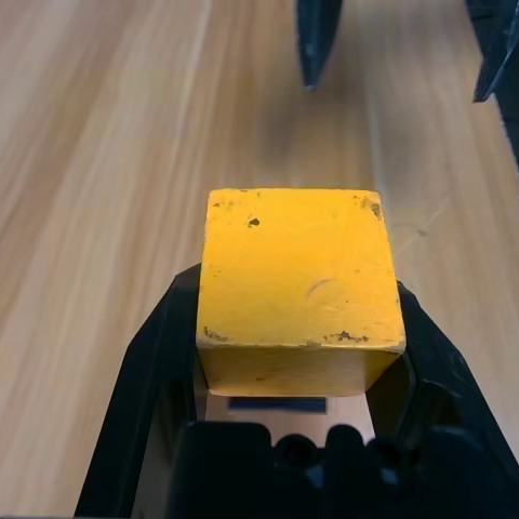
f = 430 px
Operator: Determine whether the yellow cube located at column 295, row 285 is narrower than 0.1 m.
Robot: yep
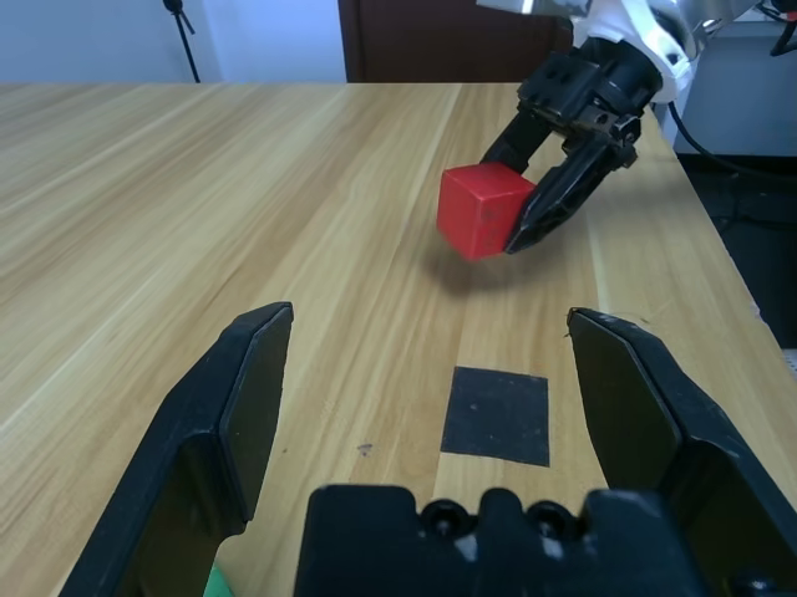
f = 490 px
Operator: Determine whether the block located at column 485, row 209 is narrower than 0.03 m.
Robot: nope
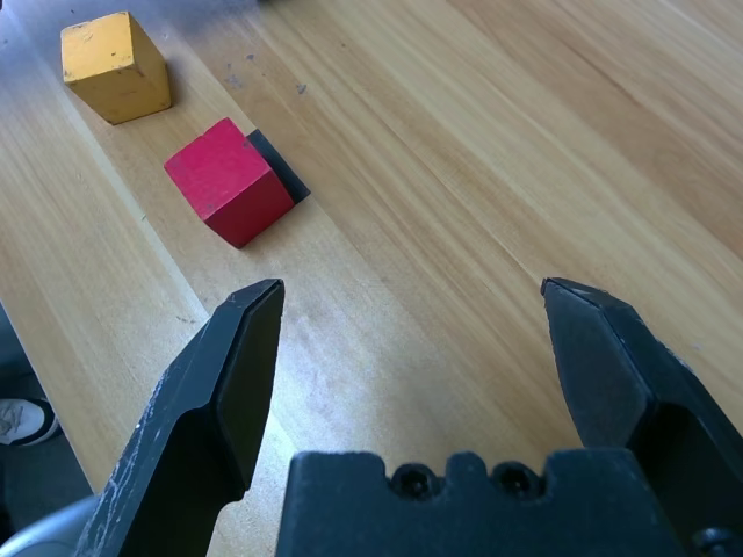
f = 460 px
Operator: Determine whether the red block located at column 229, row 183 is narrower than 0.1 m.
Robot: yep
